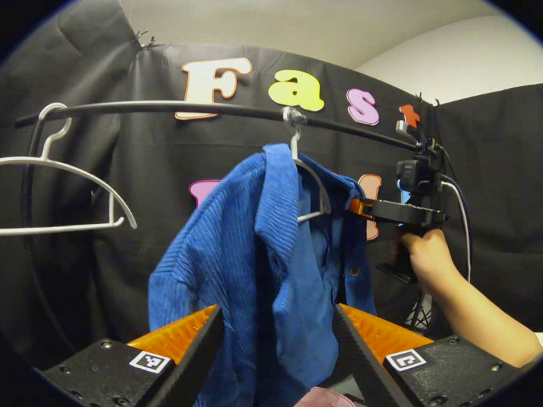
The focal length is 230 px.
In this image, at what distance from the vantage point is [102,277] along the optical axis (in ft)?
1.598

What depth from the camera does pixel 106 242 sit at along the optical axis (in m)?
0.512

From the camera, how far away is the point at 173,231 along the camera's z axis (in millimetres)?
612

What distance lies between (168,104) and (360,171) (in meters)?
0.730

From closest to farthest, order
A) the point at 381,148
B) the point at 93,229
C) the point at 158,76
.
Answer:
the point at 93,229 < the point at 158,76 < the point at 381,148

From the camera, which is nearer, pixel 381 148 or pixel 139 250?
pixel 139 250

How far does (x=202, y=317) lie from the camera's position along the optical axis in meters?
0.115

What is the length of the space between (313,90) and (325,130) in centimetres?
20.3

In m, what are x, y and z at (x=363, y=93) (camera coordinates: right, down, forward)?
(0.429, -0.590, 0.860)

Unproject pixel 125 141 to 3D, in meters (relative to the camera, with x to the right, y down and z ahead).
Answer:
(-0.460, -0.223, 0.564)

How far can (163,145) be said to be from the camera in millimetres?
609

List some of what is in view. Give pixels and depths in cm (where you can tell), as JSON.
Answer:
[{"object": "black rail", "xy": [166, 107], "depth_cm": 21.8}, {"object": "blue ribbed shirt", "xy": [257, 260]}, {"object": "cable", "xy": [463, 209]}, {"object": "empty white hanger", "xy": [35, 194]}]

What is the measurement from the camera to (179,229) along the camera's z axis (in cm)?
62.1

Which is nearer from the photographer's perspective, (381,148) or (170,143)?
(170,143)

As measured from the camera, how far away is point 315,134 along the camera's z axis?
2.450 ft

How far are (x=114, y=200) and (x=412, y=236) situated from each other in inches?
28.18

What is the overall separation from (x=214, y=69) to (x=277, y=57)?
10.97 inches

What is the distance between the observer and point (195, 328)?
10.1 cm
